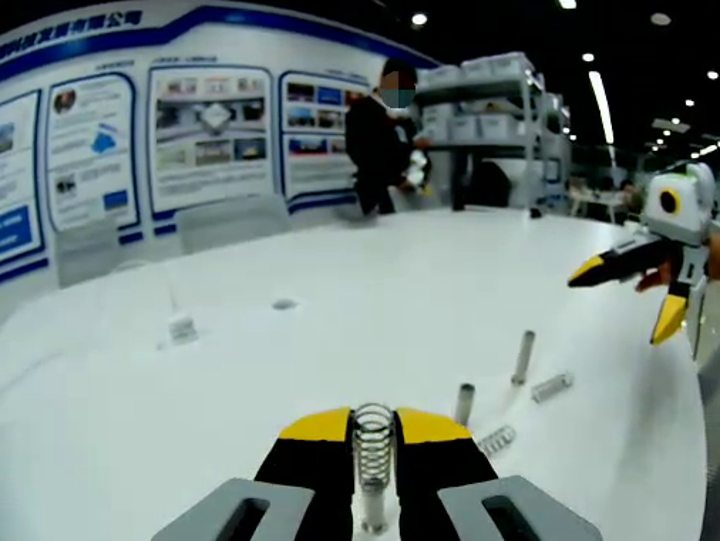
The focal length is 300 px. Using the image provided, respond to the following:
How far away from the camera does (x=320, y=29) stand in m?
1.989

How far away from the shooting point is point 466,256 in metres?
0.700

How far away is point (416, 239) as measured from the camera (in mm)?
887

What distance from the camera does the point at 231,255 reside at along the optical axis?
0.805 metres

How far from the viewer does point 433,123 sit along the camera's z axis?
2.612m

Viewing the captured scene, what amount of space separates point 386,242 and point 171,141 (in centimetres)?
166.3

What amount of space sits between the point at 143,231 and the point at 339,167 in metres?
1.657

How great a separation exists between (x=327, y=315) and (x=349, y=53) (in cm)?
272.2

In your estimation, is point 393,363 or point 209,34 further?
point 209,34

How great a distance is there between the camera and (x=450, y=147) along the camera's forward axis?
259.6cm

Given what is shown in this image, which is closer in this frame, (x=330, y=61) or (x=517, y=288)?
(x=517, y=288)

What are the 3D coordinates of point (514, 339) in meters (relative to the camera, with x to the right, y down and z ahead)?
(0.196, 0.088, 0.342)

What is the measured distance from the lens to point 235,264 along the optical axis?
28.37 inches

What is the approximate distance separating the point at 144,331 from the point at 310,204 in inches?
83.31

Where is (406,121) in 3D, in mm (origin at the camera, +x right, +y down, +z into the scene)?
(261, -849, 1565)

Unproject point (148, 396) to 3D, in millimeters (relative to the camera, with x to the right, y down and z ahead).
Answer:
(-230, 137, 248)

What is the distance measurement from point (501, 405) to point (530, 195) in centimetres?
215.3

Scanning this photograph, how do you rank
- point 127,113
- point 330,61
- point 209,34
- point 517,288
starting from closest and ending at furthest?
point 517,288 < point 127,113 < point 209,34 < point 330,61

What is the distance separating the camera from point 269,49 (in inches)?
70.19

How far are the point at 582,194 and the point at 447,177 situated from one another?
3.167 m

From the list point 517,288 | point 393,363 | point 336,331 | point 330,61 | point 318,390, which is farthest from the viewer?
point 330,61

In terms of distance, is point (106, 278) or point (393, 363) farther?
point (106, 278)

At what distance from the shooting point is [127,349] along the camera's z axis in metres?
0.329
